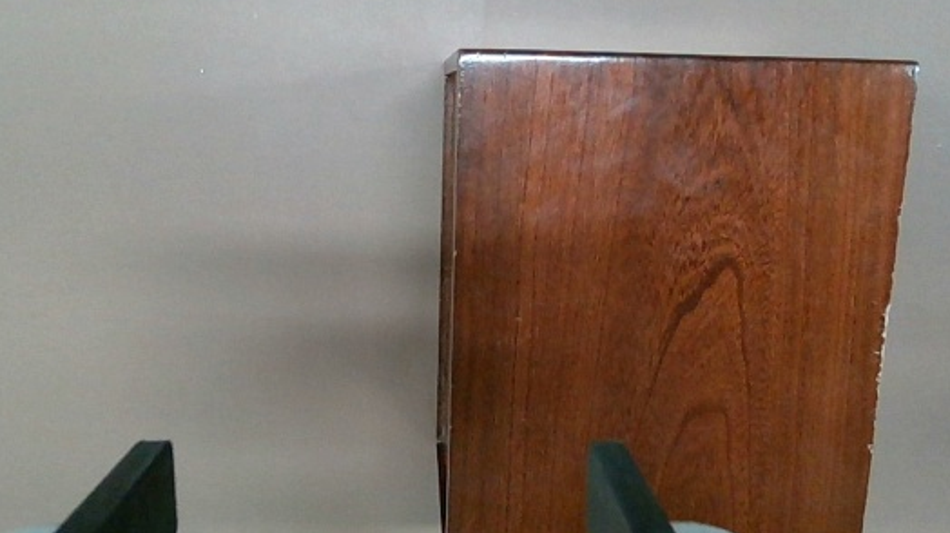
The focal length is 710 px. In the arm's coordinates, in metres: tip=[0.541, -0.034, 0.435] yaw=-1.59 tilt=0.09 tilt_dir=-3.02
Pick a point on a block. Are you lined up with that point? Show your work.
Block: at (668, 227)
Spot straight below the gripper: (408, 179)
Error right in the image ≈ 0.150 m
Error up in the image ≈ 0.001 m
Image right, in the arm's axes = (cos(yaw), sin(yaw)) = (cos(-1.59), sin(-1.59)) = (-0.019, -1.000)
Image up, in the arm's axes = (-sin(yaw), cos(yaw)) = (1.000, -0.019)
Move = error right × image right + error up × image up = 0.150 × (-0.019, -1.000) + 0.001 × (1.000, -0.019) = (-0.002, -0.150) m
Target = tip + move = (0.541, -0.034) + (-0.002, -0.150) = (0.539, -0.184) m
Length of the move = √((-0.002)² + (-0.150)²) = 0.150 m
Lined up (within 0.02 m)? 0.150 ≥ 0.02, so no
